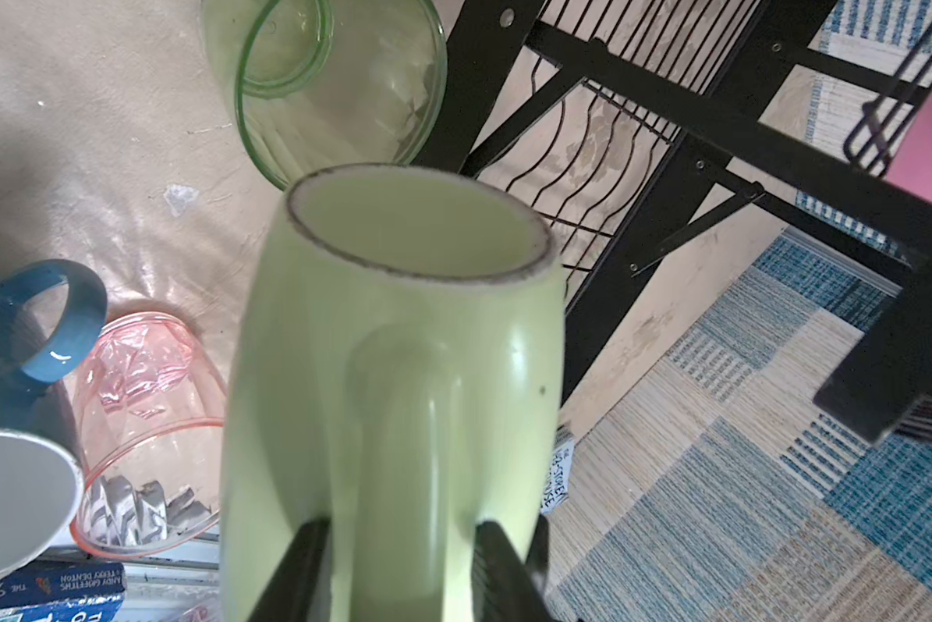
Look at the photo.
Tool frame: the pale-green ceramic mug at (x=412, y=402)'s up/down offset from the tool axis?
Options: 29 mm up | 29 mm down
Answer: 29 mm up
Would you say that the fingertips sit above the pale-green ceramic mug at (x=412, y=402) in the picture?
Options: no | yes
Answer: no
